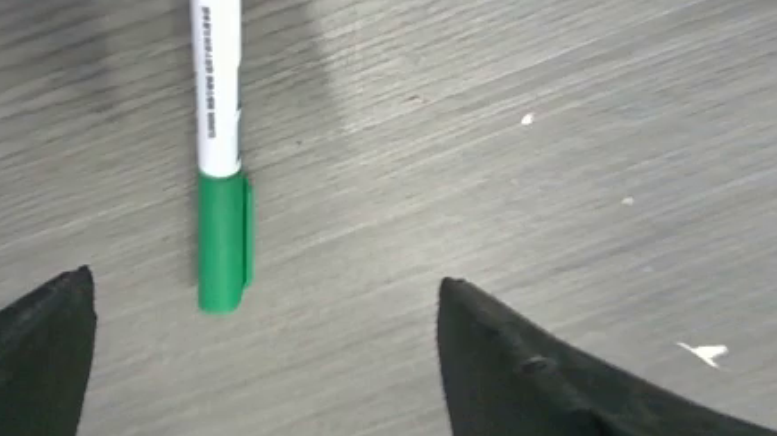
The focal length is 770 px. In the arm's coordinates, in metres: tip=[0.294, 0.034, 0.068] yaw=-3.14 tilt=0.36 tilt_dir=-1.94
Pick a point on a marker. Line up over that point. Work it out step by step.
Marker: pixel (227, 281)
Where the gripper would land: (241, 184)
Offset right in the picture ~ -0.005 m
Offset up in the picture ~ -0.028 m
Picture right, in the arm's axes = (cos(yaw), sin(yaw)) = (cos(-3.14), sin(-3.14)) = (-1.000, -0.002)
Picture up, in the arm's axes = (-sin(yaw), cos(yaw)) = (0.002, -1.000)
Move = offset right * picture right + offset up * picture up = -0.005 * (-1.000, -0.002) + (-0.028) * (0.002, -1.000) = (0.005, 0.028) m
Target = tip + move = (0.294, 0.034) + (0.005, 0.028) = (0.299, 0.062) m
Distance to move = sqrt(0.005**2 + 0.028**2) = 0.028 m
Already lined up (within 0.02 m)? 0.028 >= 0.02, so no
